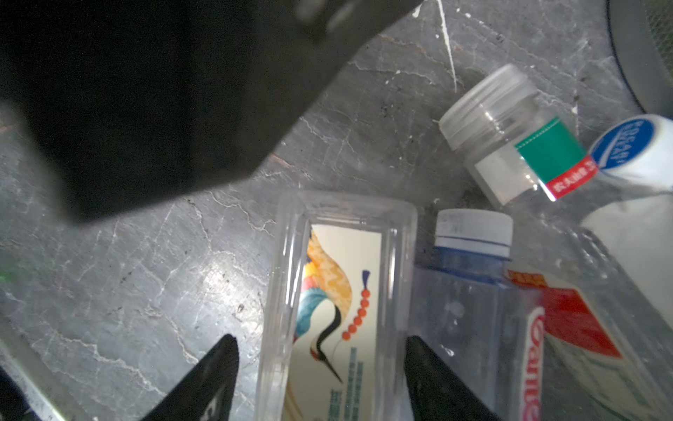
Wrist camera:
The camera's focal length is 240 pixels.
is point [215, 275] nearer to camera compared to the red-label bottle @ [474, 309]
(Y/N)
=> N
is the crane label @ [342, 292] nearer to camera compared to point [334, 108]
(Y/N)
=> Y
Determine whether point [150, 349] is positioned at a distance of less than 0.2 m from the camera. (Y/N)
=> Y
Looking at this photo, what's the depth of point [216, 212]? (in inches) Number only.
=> 5.8
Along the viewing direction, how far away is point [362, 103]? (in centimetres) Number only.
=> 15.3
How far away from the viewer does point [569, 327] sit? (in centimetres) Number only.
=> 10.2
